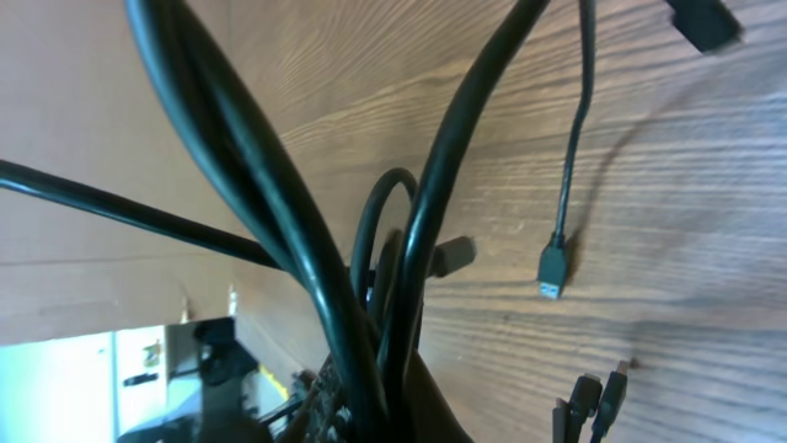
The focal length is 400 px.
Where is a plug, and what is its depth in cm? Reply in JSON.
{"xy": [553, 265], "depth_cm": 25.0}
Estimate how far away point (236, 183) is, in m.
0.060
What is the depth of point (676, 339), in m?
0.202
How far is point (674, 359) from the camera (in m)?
0.204
